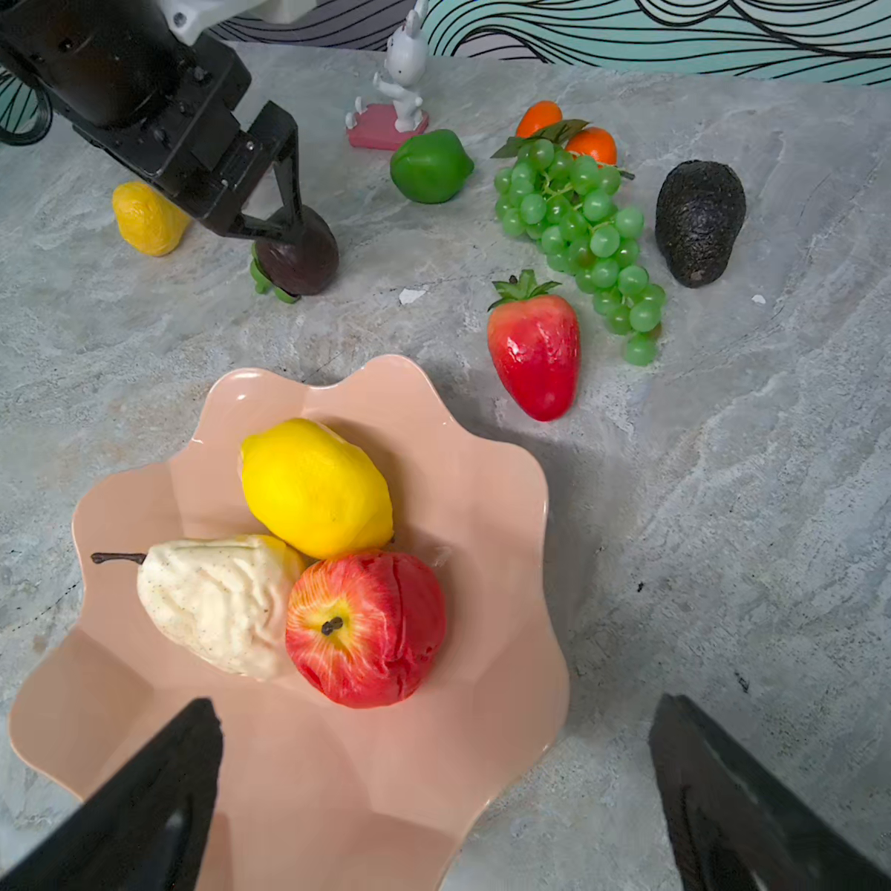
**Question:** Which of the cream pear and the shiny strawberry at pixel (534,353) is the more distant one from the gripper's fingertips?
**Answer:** The shiny strawberry

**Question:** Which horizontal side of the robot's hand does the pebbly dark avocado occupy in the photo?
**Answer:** Right

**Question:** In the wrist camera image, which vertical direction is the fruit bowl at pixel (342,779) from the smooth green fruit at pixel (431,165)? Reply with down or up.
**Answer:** Down

